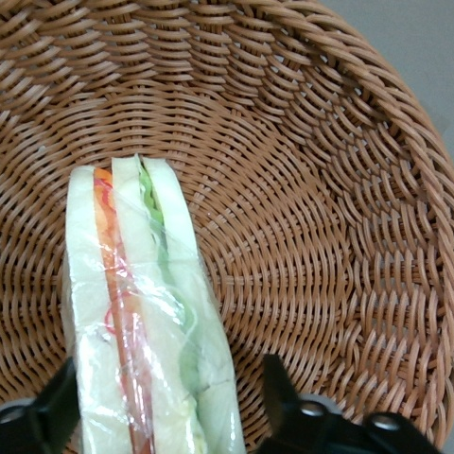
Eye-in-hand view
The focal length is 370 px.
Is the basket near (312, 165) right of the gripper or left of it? right
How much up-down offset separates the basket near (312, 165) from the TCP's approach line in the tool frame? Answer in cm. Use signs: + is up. 8.2
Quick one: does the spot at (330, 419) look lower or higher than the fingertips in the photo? lower
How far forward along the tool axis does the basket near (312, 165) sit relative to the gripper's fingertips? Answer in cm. 4.9
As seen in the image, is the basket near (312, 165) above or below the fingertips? above
